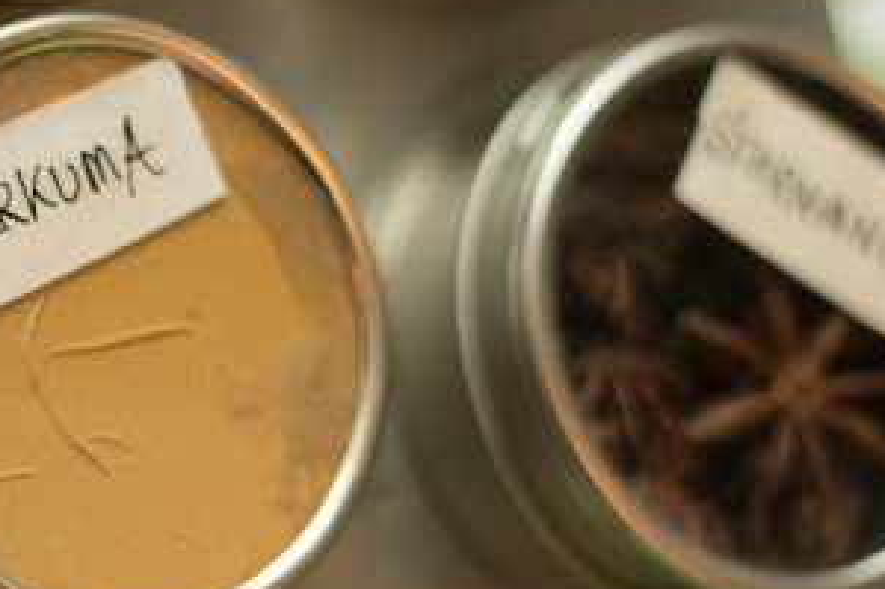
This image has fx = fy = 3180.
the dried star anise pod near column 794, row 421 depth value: 0.36 m
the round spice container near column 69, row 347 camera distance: 0.32 m
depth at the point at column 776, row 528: 0.36 m
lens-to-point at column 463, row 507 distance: 0.36 m
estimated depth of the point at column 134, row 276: 0.32 m
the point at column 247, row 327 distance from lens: 0.33 m
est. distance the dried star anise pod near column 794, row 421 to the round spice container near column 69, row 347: 0.09 m
